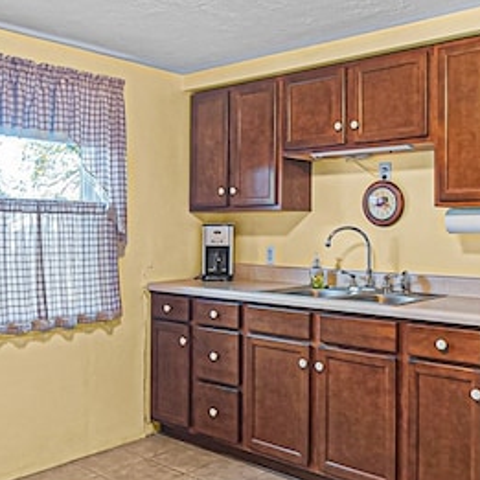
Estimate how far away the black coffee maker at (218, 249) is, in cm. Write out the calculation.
Edge pixels: (218, 224), (218, 280)
True size ≈ 36.2 cm
Size in the image = 280 - 224 = 56 px
Focal length ≈ 620 px
Depth = focal length · true size / size in the image = 620 · 36.2 / 56 = 400.8 cm
